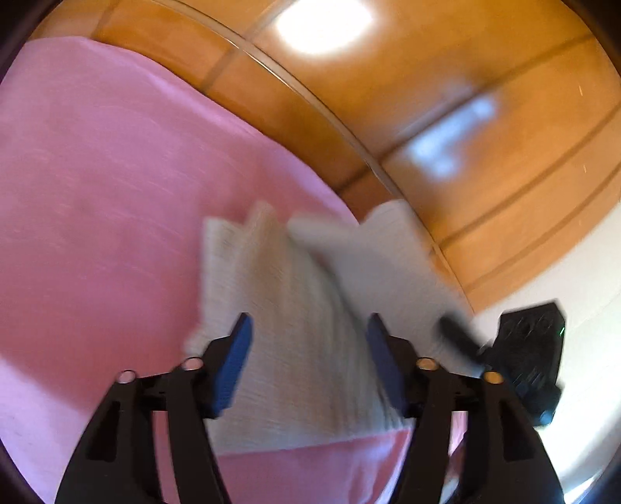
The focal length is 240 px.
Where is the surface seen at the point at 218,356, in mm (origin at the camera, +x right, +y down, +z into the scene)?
(-35, 38, 82)

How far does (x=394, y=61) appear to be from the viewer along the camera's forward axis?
12.55 inches

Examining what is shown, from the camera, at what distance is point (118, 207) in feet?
0.495

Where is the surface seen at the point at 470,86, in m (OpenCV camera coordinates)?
(0.347, -0.367, 0.323)

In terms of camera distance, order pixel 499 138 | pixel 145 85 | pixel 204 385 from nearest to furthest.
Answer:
pixel 204 385, pixel 145 85, pixel 499 138

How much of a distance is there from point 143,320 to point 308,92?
0.449m

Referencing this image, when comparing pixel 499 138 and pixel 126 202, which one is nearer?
pixel 126 202

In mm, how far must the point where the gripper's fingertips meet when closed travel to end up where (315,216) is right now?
311

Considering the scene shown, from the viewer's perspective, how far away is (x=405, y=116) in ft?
1.333

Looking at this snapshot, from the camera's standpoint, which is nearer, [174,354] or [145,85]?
[174,354]

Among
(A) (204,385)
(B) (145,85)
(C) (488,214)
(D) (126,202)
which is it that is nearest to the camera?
(A) (204,385)

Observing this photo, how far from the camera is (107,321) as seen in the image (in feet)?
0.370

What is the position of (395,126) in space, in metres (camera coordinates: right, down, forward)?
(0.181, -0.275, 0.425)

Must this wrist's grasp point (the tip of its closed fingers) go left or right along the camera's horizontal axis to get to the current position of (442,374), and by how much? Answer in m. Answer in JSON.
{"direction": "right", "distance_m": 0.048}

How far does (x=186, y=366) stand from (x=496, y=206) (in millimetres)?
809

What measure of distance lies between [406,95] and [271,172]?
0.315 metres

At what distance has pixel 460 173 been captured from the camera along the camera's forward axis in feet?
1.622

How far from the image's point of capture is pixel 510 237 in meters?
0.652

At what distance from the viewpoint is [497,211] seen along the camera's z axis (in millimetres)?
572

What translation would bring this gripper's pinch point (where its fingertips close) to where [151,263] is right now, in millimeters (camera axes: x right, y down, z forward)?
(-124, -31, 29)

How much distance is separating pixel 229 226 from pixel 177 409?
0.192 metres

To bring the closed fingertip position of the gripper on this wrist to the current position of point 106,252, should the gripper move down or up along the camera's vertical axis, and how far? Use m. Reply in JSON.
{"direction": "up", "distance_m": 0.039}

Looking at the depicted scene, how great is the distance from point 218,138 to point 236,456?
1.242 feet

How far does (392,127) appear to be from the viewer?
427 millimetres

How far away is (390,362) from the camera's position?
0.277ft

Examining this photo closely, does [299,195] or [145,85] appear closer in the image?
[145,85]

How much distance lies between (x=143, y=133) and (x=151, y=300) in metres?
0.195
